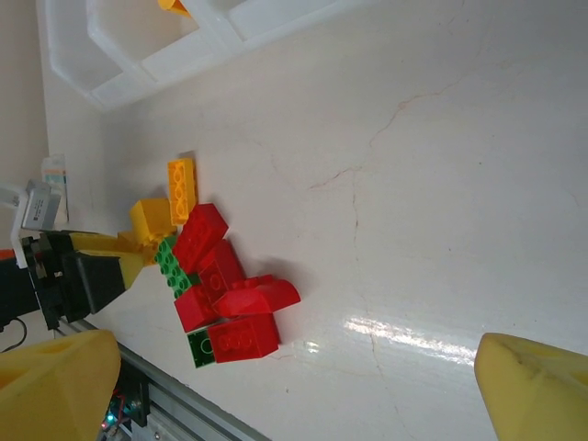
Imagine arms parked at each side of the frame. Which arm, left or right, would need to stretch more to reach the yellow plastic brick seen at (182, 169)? right
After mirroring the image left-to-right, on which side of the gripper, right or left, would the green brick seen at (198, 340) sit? right
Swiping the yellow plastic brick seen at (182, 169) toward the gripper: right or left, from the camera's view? right
